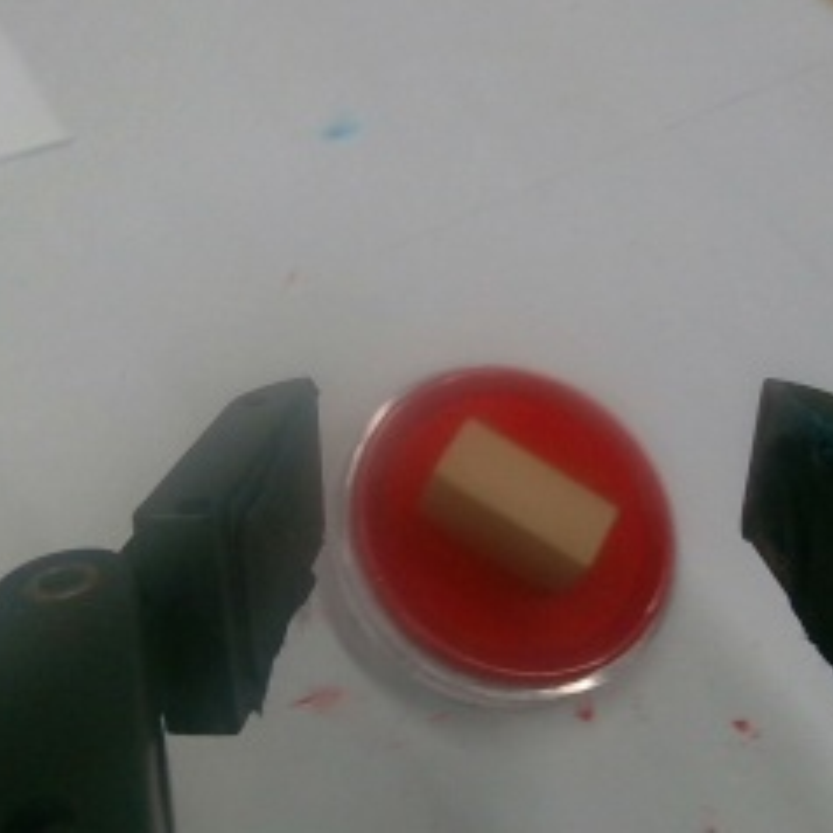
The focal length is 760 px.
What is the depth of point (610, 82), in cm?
27.2
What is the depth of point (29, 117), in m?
0.200
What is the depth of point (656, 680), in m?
0.175
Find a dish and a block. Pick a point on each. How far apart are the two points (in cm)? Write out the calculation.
Dish: at (435, 607), depth ≈ 15.4 cm
Block: at (519, 502), depth ≈ 14.4 cm
Difference in the image plane ≈ 2.8 cm
Depth difference = 15.4 − 14.4 = 1.0 cm
Distance = √(difference in the image plane² + depth difference²) = √(2.8² + 1.0²) = 3.0 cm
